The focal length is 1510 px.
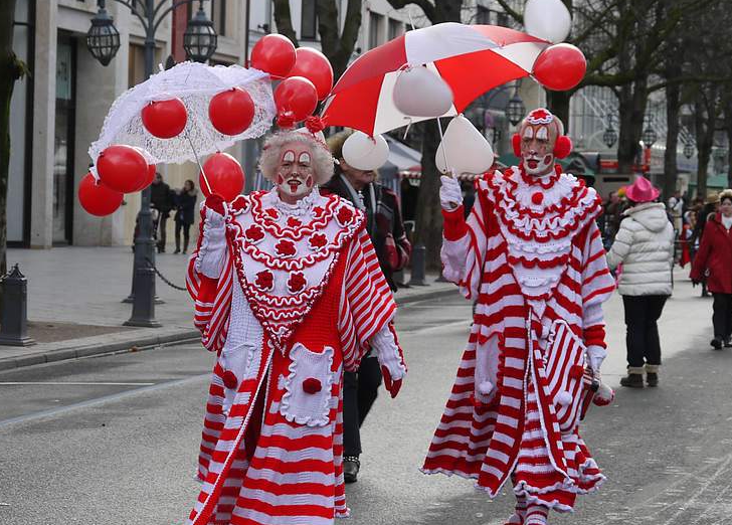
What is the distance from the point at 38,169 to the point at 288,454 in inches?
1068

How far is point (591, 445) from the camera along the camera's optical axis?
9.34 m

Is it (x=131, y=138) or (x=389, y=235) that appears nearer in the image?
(x=131, y=138)

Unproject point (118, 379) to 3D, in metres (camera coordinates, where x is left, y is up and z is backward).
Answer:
(2.05, -0.97, -12.40)

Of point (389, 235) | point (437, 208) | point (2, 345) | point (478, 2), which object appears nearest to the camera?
point (389, 235)

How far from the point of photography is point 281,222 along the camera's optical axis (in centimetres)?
583

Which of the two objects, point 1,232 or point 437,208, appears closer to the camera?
point 1,232

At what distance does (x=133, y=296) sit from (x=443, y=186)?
11.2m

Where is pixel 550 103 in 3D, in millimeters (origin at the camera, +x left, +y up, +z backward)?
(-4180, 3612, -34205)

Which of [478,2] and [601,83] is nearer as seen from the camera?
[601,83]

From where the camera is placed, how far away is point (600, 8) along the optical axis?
42.2 m

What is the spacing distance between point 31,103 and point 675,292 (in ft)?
46.0

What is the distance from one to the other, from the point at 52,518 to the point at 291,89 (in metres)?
2.30

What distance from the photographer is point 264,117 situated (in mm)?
6433

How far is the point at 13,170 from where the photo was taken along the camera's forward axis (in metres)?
31.7

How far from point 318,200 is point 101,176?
87cm

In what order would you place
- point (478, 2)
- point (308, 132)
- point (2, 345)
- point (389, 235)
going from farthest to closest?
point (478, 2), point (2, 345), point (389, 235), point (308, 132)

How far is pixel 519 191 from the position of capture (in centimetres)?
660

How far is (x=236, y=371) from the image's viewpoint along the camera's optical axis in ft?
19.0

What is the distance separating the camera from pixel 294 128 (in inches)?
235

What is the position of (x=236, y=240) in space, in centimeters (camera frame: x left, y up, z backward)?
(50, 8, -583)

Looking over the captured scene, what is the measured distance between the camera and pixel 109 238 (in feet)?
113

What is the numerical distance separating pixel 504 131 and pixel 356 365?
5461 centimetres
